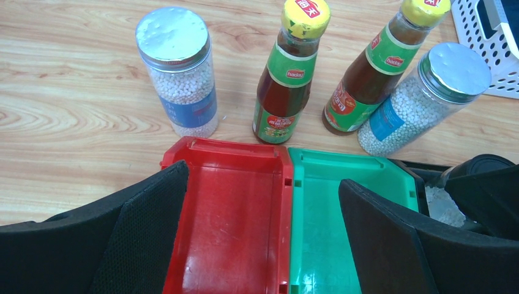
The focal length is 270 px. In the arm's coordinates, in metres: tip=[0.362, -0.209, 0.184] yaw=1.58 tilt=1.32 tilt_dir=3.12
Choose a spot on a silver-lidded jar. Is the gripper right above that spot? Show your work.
Silver-lidded jar: at (172, 33)
Where the gripper would land: (247, 229)
Offset right in the picture ≈ -0.073 m
Offset up in the picture ≈ 0.124 m
Picture right, in the arm's axes = (cos(yaw), sin(yaw)) = (cos(1.58), sin(1.58)) = (-0.009, 1.000)
Picture up, in the arm's axes = (-sin(yaw), cos(yaw)) = (-1.000, -0.009)
Move = offset right × picture right + offset up × picture up = -0.073 × (-0.009, 1.000) + 0.124 × (-1.000, -0.009) = (-0.123, -0.074) m
New position = tip + move = (0.362, -0.209) + (-0.123, -0.074) = (0.239, -0.283) m
Length of the move = √((-0.123)² + (-0.074)²) = 0.144 m
Lined up (within 0.02 m)? 0.144 ≥ 0.02, so no
